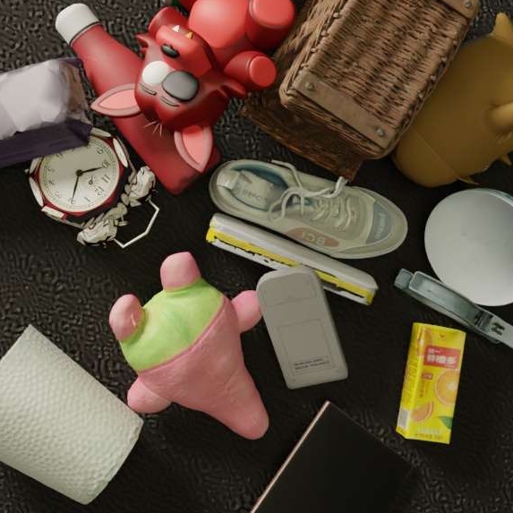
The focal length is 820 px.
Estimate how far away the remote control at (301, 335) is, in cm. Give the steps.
Edge pixels: (283, 268), (318, 384)
Actual size parallel to the image plane ≈ 13.9 cm
Size in the image = √((318 − 283)² + (384 − 268)²) = 121 px
Distance from the camera = focal length × actual size / size in the image = 820 × 13.9 / 121 = 94.2 cm
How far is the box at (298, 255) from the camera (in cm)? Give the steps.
Edge pixels: (208, 226), (376, 292)
Actual size parallel to the image plane ≈ 20.9 cm
Size in the image = √((376 − 208)² + (292 − 226)²) = 180 px
Distance from the camera = focal length × actual size / size in the image = 820 × 20.9 / 180 = 95.2 cm
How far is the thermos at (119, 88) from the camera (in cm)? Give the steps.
Edge pixels: (57, 14), (195, 180)
Actual size parallel to the image plane ≈ 24.4 cm
Size in the image = √((195 − 57)² + (180 − 14)²) = 216 px
Distance from the camera = focal length × actual size / size in the image = 820 × 24.4 / 216 = 92.6 cm
